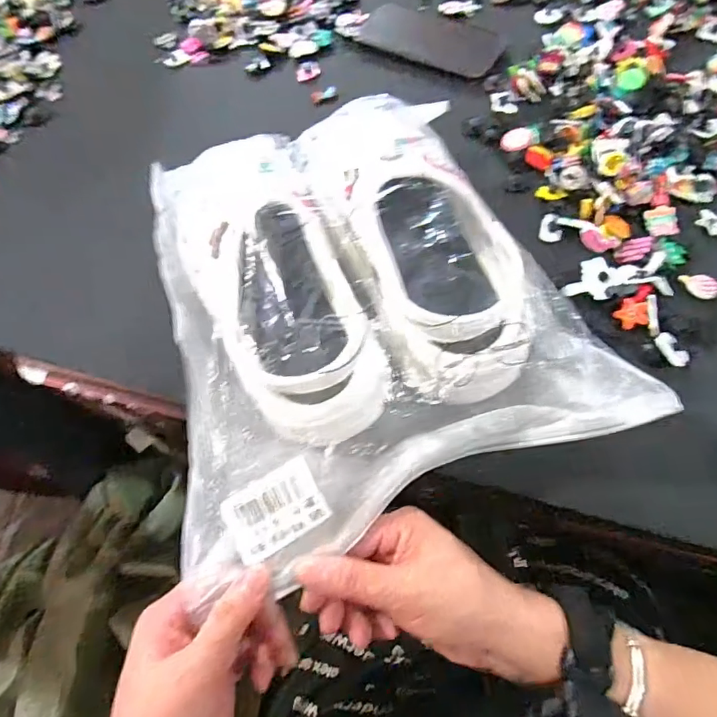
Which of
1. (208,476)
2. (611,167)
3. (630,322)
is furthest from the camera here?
(611,167)

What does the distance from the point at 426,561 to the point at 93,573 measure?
823 millimetres

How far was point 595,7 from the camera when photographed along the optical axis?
1.879 ft

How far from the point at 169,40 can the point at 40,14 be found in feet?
0.567

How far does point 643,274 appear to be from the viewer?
40.7cm

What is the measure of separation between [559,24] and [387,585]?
62.2cm

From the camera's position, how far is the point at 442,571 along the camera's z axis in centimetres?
28.0

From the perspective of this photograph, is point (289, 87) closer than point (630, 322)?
No

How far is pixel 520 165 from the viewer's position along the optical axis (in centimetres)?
48.4

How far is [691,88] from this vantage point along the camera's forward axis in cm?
49.2

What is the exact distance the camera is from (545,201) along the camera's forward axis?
0.458 m

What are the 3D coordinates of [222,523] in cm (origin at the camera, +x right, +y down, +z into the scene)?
(-8.0, 9.8, 30.8)

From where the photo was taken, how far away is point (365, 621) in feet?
0.982

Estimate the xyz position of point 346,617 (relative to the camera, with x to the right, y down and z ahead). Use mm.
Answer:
(-6, 150, 298)

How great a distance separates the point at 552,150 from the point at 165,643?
49.8 cm

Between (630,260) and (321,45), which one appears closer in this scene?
(630,260)

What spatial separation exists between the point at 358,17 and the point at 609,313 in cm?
46.8

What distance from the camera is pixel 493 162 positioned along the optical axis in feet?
1.615

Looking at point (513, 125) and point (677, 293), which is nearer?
point (677, 293)

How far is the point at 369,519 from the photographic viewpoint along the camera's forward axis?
1.015 ft

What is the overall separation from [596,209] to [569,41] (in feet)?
0.842

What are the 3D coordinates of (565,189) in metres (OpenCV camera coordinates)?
(0.194, -0.157, 0.459)

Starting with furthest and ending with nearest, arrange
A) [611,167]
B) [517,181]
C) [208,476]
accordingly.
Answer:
[517,181] → [611,167] → [208,476]
